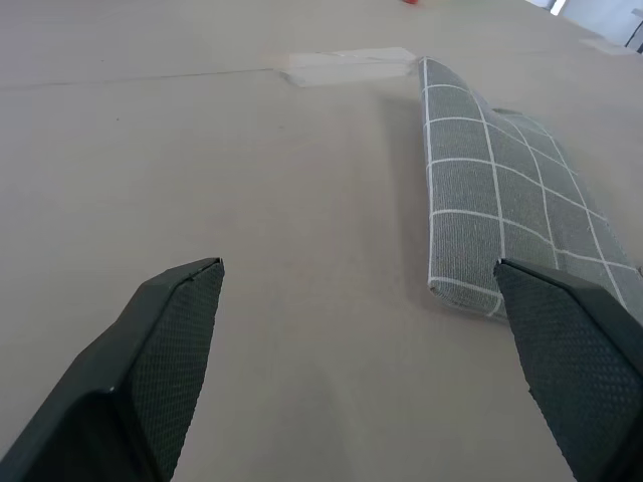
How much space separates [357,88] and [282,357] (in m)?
0.243

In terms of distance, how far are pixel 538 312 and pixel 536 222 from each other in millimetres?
129

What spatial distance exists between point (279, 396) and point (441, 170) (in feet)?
0.459

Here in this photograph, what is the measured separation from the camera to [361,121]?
28.0 cm

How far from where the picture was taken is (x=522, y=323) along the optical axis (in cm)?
9.0

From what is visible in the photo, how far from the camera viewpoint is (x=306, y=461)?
11.9 cm

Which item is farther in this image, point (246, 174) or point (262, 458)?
point (246, 174)

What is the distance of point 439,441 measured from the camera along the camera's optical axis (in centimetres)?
13.3

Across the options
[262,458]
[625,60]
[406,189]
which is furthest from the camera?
[625,60]

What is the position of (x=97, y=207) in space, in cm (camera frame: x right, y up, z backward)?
(-10.0, 1.6, -17.5)

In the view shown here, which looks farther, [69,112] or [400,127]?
[400,127]

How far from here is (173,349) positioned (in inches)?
2.79

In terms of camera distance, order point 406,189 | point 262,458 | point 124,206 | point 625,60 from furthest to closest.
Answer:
point 625,60, point 406,189, point 124,206, point 262,458

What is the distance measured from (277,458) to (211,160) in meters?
0.155

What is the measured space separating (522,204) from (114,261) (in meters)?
0.189

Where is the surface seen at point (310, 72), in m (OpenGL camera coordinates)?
(-0.009, 0.138, -0.319)

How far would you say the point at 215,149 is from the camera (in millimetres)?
222

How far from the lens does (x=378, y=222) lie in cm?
20.7

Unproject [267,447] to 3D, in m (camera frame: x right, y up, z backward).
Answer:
(-0.016, -0.060, -0.116)

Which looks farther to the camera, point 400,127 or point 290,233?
point 400,127

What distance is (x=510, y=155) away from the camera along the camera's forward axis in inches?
8.68

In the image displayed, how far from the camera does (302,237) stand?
0.620 feet
